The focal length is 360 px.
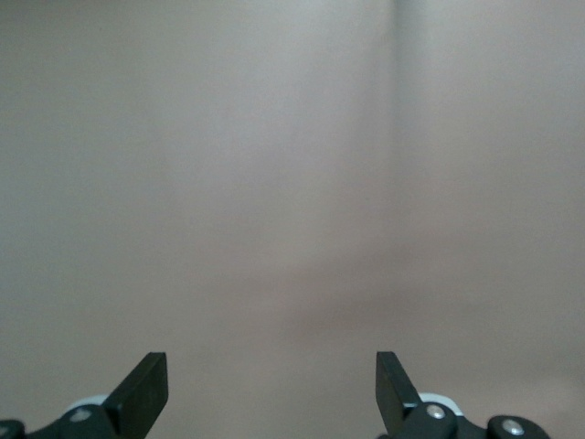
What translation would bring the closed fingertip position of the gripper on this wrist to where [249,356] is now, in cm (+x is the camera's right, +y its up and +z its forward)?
(-6.0, -14.2, 38.0)

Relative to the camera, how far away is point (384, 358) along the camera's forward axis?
5.52 inches

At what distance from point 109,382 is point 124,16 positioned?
0.539 meters

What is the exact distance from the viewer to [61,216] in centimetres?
51.5

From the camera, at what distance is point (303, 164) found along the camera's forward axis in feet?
1.661

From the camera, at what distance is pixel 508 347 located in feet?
1.783

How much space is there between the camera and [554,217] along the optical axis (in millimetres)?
517

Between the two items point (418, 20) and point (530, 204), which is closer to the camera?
point (418, 20)

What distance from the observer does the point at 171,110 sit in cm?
49.5

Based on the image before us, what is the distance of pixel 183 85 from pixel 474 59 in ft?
1.334

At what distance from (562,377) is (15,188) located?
0.875 meters

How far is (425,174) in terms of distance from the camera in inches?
20.01

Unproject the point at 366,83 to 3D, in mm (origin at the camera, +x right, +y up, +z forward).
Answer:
(98, 195, 492)

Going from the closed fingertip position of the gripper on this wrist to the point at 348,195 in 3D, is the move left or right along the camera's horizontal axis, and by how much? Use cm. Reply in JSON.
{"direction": "right", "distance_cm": 8.7}

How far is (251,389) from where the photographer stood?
55.2cm

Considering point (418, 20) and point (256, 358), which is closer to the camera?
point (418, 20)

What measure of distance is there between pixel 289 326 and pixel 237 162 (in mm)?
256

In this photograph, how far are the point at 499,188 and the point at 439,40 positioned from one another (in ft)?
0.741

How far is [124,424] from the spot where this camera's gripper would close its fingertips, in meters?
0.068

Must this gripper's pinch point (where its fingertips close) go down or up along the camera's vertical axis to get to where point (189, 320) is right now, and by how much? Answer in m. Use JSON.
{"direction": "down", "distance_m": 0.085}

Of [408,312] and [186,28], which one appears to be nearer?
[186,28]

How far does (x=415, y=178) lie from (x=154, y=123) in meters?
0.380

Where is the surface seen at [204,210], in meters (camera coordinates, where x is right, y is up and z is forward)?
(-0.132, 0.018, 0.515)

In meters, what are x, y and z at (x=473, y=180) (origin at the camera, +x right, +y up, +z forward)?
(0.258, 0.062, 0.510)

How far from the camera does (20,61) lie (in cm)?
48.6
